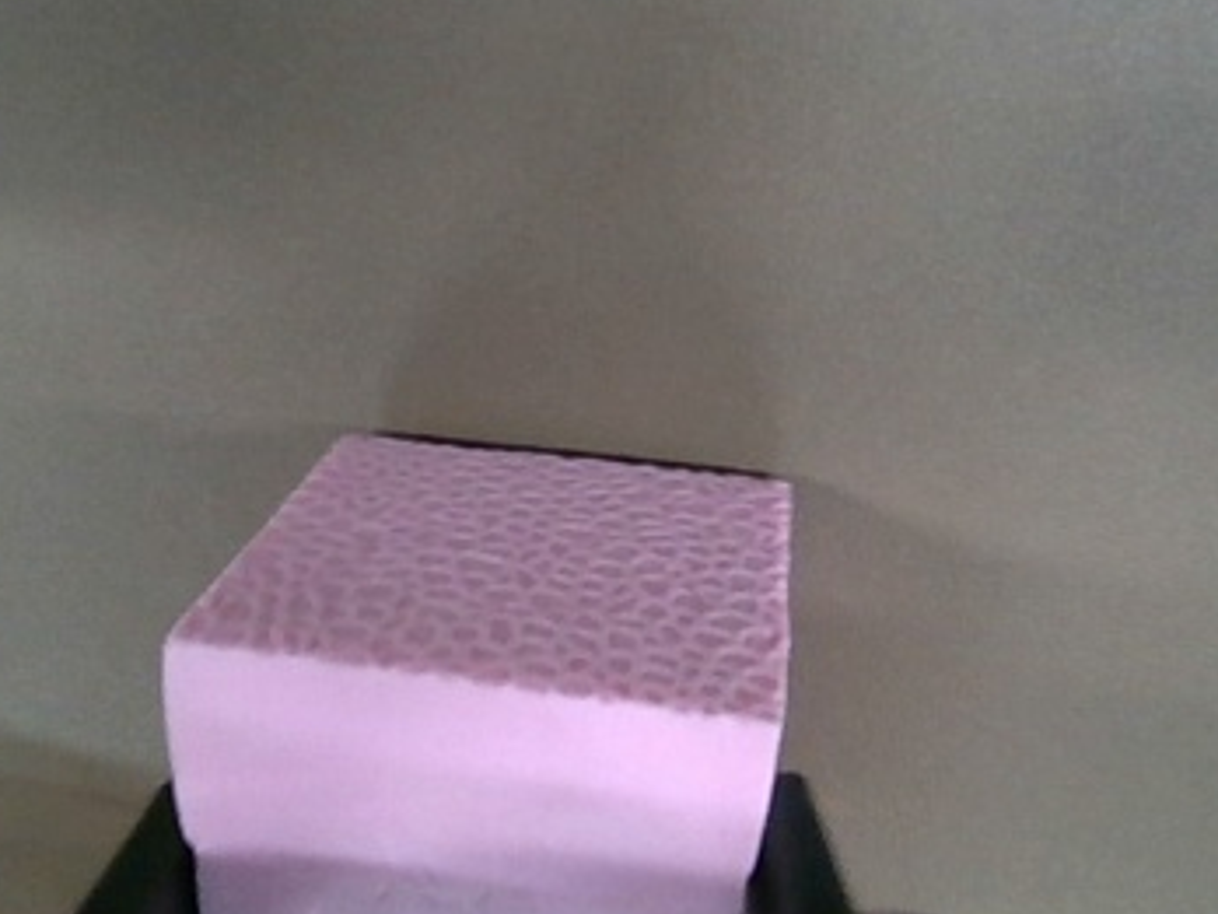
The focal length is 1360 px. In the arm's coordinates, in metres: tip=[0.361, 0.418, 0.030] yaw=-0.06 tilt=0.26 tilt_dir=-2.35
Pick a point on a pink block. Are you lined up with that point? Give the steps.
Pink block: pixel (491, 649)
Going straight down, the gripper lands at: (483, 835)
Offset right in the image ~ 0.007 m
Offset up in the image ~ 0.037 m
Image right, in the arm's axes = (cos(yaw), sin(yaw)) = (cos(-0.06), sin(-0.06)) = (0.998, -0.060)
Image up, in the arm's axes = (-sin(yaw), cos(yaw)) = (0.060, 0.998)
Move = offset right * image right + offset up * image up = 0.007 * (0.998, -0.060) + 0.037 * (0.060, 0.998) = (0.009, 0.037) m
New position = tip + move = (0.361, 0.418) + (0.009, 0.037) = (0.370, 0.455) m
Distance to move = sqrt(0.009**2 + 0.037**2) = 0.038 m
Lined up (within 0.02 m)? 0.038 >= 0.02, so no
